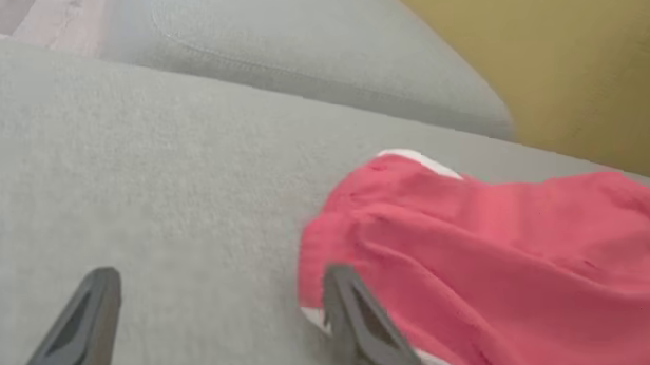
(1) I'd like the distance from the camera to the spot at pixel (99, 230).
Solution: About 232 millimetres.
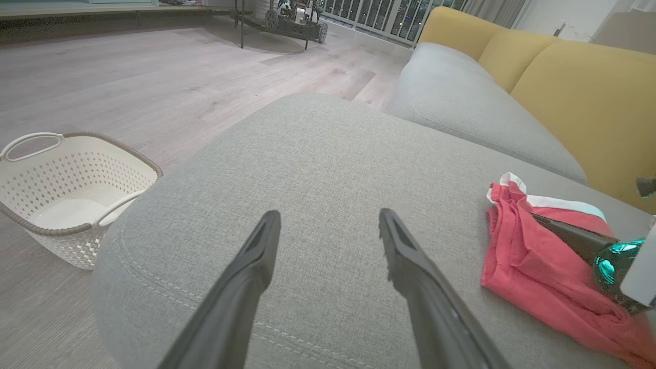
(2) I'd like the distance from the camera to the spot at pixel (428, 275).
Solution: About 71 millimetres.
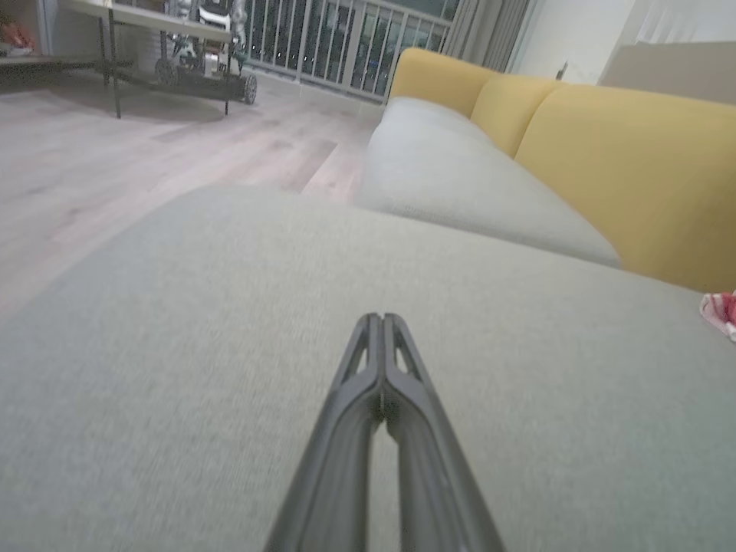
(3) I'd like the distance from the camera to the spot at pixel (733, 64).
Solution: About 1026 millimetres.
